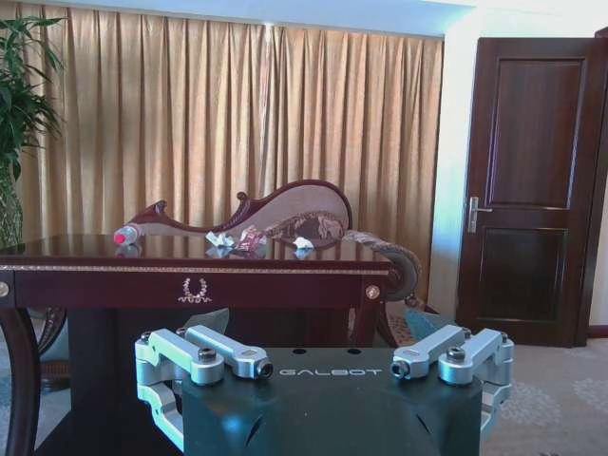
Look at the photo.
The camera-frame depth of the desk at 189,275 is 3.6 ft.
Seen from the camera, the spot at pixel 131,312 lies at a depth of 4.8 ft.
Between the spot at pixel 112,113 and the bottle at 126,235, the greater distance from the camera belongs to the spot at pixel 112,113.
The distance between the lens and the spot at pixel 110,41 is 9.6 ft.
